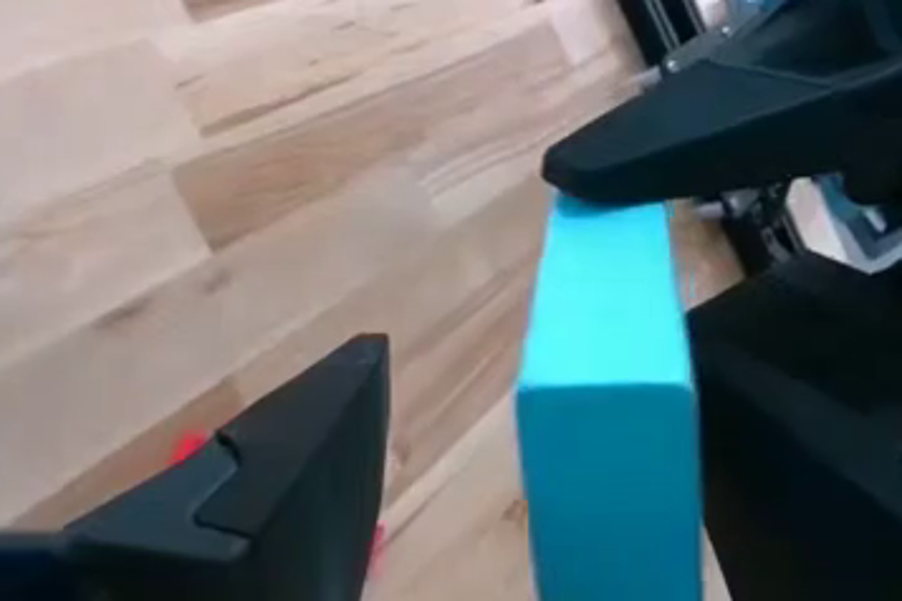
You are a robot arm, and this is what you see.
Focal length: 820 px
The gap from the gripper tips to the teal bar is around 0.030 metres.
